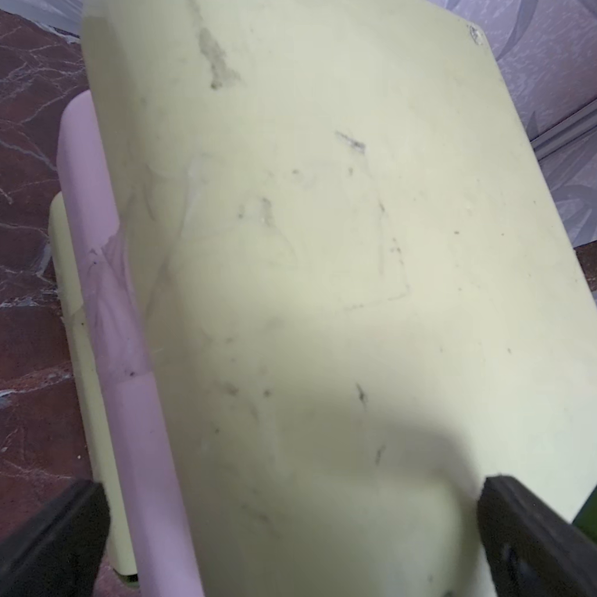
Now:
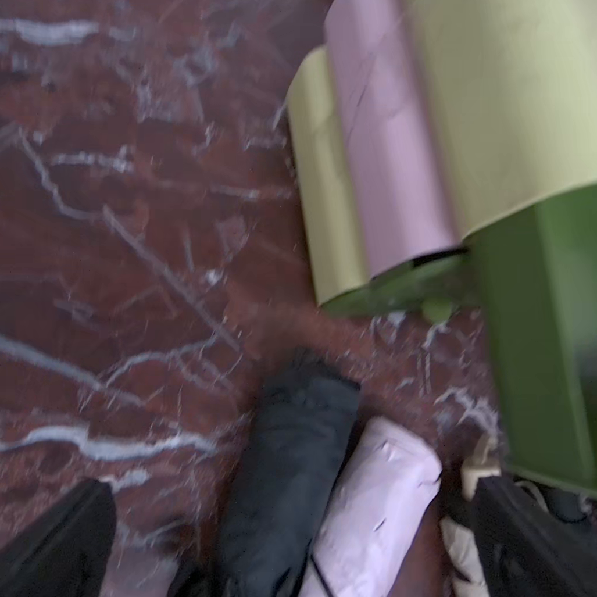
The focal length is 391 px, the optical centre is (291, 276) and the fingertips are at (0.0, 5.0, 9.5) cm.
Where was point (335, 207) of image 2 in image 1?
[106, 438]
